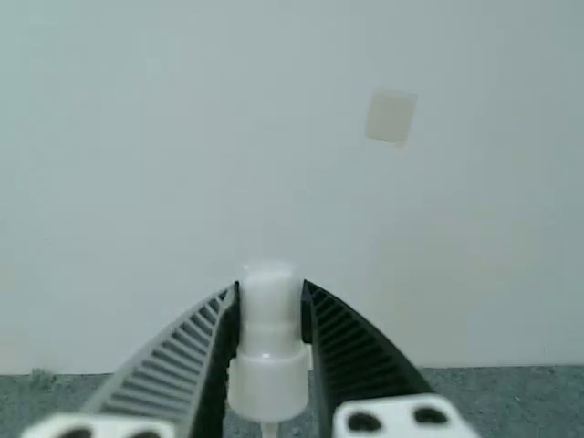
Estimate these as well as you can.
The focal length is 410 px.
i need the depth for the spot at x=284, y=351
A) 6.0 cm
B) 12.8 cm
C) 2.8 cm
B)
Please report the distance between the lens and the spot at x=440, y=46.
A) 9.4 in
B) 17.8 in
B)
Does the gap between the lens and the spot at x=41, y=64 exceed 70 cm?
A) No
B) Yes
A)
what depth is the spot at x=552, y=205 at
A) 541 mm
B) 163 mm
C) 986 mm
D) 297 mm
A)
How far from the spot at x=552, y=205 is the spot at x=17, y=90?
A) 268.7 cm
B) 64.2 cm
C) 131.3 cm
B)
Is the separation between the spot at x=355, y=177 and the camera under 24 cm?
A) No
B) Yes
A)
